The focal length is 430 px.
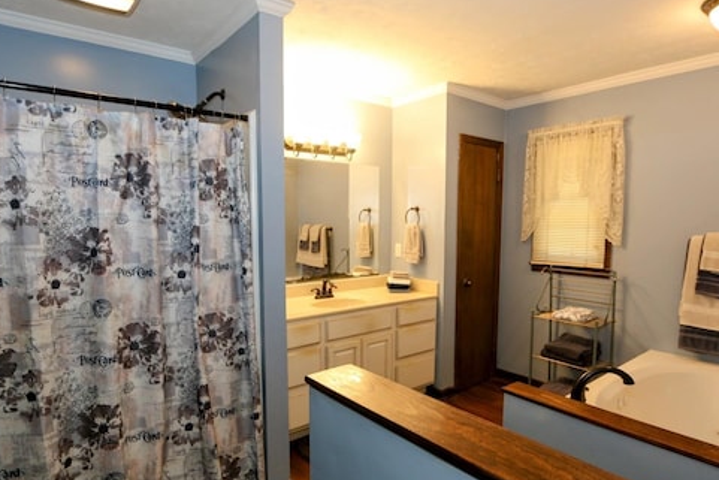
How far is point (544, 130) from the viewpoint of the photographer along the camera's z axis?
11.3 ft

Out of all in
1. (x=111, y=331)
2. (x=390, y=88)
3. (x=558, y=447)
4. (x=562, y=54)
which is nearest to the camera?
(x=558, y=447)

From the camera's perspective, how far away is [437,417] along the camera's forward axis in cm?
99

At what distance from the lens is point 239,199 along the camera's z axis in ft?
6.92

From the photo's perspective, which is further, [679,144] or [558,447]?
[679,144]

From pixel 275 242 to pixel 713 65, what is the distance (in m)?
2.88

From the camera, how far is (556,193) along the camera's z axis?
3359mm

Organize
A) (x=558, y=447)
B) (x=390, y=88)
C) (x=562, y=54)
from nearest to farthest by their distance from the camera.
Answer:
(x=558, y=447)
(x=562, y=54)
(x=390, y=88)

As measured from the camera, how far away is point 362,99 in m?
3.53

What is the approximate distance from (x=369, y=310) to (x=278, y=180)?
47.6 inches

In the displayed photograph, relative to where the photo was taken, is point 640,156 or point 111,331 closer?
point 111,331

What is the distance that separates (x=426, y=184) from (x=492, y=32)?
1.29 m

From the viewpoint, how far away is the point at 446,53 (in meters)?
2.67

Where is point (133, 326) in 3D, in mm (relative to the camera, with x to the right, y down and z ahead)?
(-958, 374, 1890)

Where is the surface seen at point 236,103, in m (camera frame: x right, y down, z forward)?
(-0.63, -0.70, 2.32)

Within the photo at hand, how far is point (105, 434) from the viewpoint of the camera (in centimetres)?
183

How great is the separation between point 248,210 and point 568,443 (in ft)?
5.51

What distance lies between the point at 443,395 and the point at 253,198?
88.2 inches

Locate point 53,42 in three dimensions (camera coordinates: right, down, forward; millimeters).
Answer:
(-1619, -1042, 2455)

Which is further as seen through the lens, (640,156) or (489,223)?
(489,223)

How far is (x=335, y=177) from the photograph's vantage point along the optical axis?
3.43m

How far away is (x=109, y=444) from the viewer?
183 cm

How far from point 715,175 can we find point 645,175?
1.31 ft
